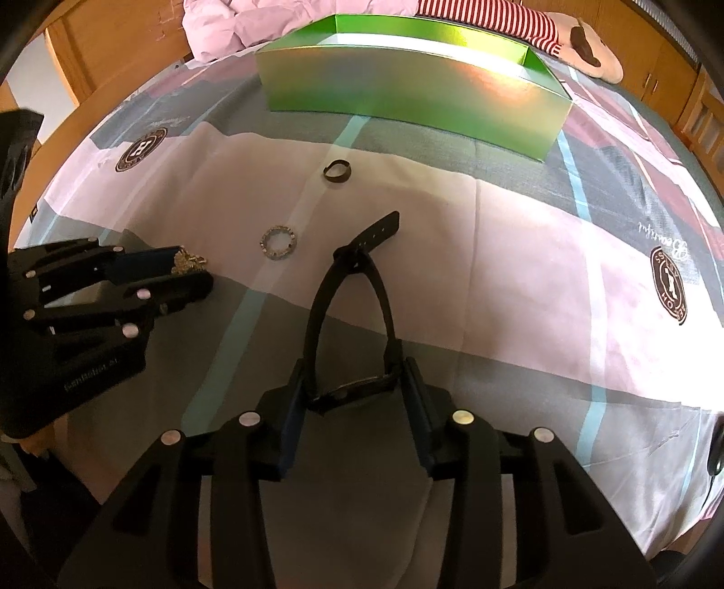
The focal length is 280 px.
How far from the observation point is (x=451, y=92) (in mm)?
167

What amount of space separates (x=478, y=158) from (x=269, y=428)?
0.738 feet

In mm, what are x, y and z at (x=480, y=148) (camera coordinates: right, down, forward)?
(103, -123, 195)

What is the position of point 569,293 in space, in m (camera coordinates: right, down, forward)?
(0.134, -0.001, 0.139)

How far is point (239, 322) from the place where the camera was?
0.140 m

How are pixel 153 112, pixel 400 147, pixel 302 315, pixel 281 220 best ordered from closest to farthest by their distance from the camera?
1. pixel 302 315
2. pixel 281 220
3. pixel 400 147
4. pixel 153 112

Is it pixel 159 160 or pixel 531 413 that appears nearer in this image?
pixel 531 413

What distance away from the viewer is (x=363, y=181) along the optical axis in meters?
0.179

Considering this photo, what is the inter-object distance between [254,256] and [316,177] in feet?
0.237

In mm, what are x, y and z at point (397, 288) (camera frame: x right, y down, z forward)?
(21, -3, 145)

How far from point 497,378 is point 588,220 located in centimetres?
16.1

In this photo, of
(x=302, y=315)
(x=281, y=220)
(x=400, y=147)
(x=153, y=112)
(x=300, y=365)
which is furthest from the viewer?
(x=153, y=112)

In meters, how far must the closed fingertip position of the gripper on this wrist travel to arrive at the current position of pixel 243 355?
0.060

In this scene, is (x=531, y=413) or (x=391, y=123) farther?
(x=391, y=123)

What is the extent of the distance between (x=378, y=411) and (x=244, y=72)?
0.475m

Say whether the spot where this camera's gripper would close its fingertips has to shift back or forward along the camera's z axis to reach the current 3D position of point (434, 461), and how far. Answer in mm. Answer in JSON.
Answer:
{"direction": "back", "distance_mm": 64}

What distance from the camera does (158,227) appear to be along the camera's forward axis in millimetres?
172

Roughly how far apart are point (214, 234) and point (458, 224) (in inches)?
6.22

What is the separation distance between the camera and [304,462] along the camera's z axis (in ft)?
0.360

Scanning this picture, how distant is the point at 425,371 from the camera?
4.96 inches

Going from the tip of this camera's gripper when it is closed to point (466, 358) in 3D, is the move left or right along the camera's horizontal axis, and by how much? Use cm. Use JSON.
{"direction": "right", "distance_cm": 5.3}

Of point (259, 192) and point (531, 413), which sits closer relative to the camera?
point (531, 413)

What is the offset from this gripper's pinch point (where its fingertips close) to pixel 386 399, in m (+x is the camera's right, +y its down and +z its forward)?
(0.012, 0.011, -0.008)

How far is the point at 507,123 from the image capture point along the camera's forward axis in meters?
0.172

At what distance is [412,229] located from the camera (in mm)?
160

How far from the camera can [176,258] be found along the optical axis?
0.146 meters

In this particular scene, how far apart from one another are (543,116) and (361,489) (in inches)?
10.86
